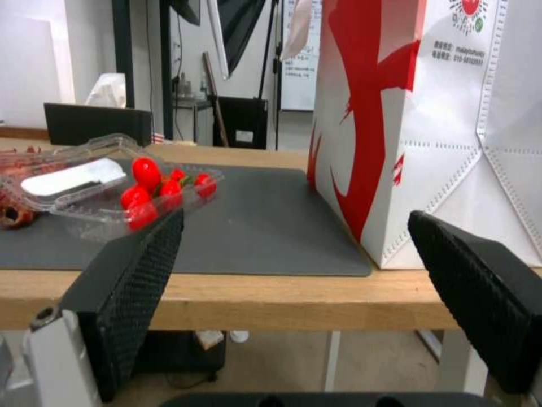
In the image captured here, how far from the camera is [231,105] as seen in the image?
9.219ft

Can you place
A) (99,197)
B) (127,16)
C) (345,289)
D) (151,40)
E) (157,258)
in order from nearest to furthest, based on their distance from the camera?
(157,258), (345,289), (99,197), (127,16), (151,40)

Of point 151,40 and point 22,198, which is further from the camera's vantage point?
point 151,40

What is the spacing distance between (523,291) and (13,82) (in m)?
1.03

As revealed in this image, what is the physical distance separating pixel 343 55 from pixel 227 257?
0.22 m

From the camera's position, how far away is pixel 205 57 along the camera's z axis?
2625 millimetres

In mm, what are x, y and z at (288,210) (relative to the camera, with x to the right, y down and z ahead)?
(24, 5, 402)

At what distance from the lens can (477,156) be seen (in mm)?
264

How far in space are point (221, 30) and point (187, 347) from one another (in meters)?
1.07

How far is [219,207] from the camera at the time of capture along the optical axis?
0.39 meters

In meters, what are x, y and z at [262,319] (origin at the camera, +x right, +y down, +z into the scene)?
(-0.008, 0.069, 0.224)

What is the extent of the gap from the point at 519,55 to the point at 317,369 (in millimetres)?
1209

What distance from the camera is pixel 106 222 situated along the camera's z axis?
0.830 ft

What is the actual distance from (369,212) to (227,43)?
1.23 metres

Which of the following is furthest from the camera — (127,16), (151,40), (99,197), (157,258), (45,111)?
(151,40)

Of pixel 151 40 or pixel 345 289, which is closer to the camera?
pixel 345 289

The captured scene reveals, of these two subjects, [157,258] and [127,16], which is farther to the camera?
[127,16]

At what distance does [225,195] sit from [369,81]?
25.2cm

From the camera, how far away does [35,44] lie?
0.71 meters

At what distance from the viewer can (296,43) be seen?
1.013ft

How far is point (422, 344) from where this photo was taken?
4.676ft

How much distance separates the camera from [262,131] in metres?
2.78

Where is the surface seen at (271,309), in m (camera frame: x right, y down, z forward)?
(0.000, 0.063, 0.223)
